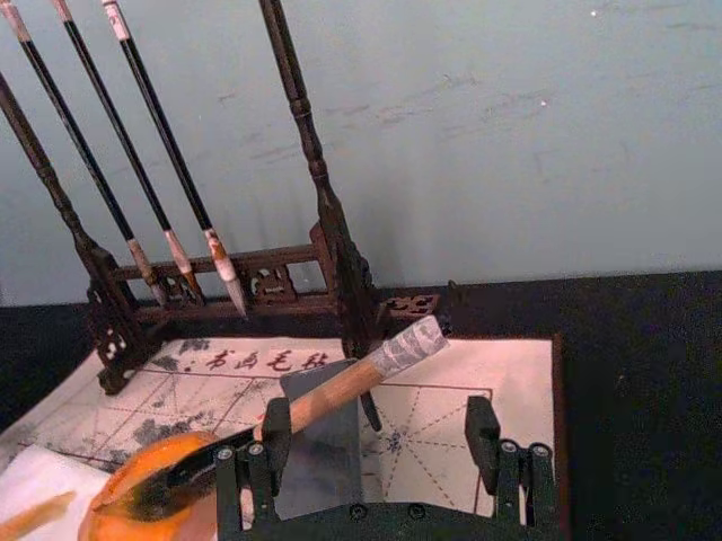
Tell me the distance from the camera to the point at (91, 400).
~42.4 centimetres
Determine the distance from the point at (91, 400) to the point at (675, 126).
~54.6 centimetres
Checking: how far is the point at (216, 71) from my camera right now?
~41.1 centimetres
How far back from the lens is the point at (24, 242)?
~64.6 centimetres
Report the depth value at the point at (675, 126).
~31.5 centimetres
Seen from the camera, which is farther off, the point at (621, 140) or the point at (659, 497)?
the point at (621, 140)
